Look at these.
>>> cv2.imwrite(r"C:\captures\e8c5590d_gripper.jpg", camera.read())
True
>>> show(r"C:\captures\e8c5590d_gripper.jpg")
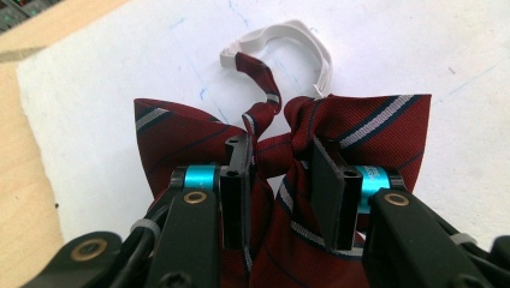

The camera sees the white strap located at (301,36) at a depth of 19.0cm.
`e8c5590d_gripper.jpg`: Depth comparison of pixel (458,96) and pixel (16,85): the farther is pixel (16,85).
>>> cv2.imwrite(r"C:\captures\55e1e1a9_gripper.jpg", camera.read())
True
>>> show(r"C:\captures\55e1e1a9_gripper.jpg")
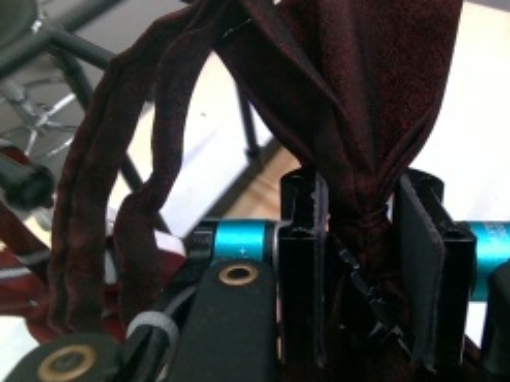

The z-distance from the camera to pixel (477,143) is 34.2cm.
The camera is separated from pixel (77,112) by 134.5cm.
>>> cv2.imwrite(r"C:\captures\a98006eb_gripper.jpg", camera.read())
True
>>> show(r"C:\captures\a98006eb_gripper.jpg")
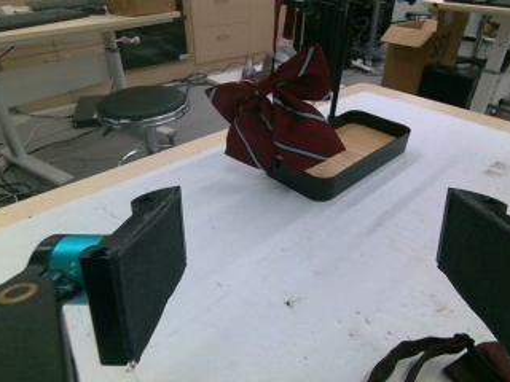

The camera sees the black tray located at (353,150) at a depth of 44.5cm.
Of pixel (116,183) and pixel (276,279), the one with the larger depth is pixel (116,183).
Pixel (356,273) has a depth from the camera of 28.4cm.
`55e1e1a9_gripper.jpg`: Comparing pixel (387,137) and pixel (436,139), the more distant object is pixel (436,139).
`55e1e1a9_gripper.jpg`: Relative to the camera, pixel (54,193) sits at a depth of 11.5cm.
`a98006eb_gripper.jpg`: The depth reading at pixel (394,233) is 32.5cm.
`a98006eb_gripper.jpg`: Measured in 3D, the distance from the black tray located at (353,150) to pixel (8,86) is 161.7cm.
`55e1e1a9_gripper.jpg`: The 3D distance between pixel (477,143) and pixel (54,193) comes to 32.4cm.
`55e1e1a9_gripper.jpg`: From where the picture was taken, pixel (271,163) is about 34.9cm away.
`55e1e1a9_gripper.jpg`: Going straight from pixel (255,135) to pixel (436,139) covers 15.1cm.
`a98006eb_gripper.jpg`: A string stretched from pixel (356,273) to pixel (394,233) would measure 7.0cm.
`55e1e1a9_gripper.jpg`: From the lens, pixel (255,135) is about 32.2cm away.
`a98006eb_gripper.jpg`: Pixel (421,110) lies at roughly 59.3cm from the camera.
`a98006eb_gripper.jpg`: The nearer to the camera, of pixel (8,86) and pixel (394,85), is pixel (8,86).
